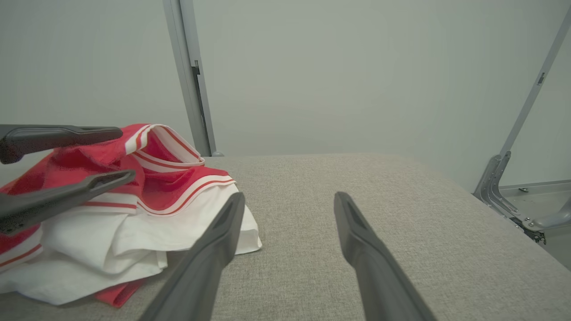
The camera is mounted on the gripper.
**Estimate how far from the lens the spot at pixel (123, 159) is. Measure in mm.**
182 mm

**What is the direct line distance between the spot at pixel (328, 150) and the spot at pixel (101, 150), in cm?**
62.8 cm

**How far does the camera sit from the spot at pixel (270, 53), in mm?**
574 mm

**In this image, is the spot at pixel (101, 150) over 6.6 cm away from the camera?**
yep

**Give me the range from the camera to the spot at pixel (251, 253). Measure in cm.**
19.7 cm

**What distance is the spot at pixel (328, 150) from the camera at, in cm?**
72.3 cm

